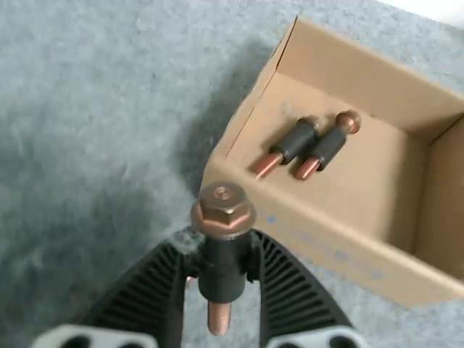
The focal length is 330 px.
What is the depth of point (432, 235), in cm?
22.3
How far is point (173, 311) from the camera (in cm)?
8.5
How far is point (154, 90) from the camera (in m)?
0.252
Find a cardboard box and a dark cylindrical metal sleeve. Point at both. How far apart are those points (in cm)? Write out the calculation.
Cardboard box: at (378, 217), depth ≈ 24.0 cm
Dark cylindrical metal sleeve: at (303, 134), depth ≈ 24.1 cm
Difference in the image plane ≈ 8.2 cm
Depth difference = 24.1 − 24.0 = 0.1 cm
Straight-line distance = √(difference in the image plane² + depth difference²) = √(8.2² + 0.1²) = 8.2 cm
